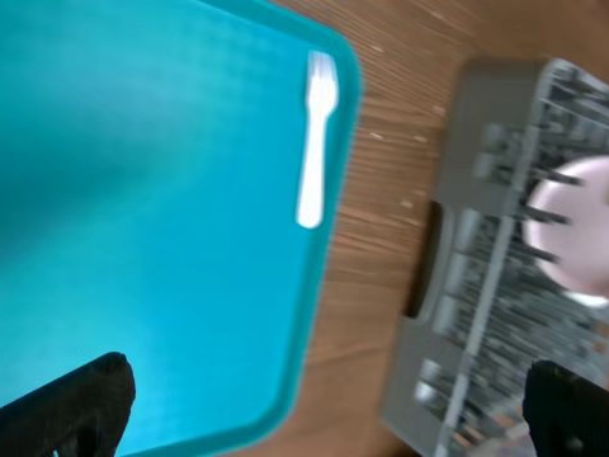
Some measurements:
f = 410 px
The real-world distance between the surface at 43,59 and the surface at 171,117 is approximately 8.5 cm.
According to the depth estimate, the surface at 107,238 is 31.8 cm from the camera.
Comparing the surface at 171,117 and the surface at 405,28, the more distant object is the surface at 405,28.
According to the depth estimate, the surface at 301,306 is 43.1 cm from the camera.
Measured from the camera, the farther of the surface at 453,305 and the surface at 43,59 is the surface at 453,305.
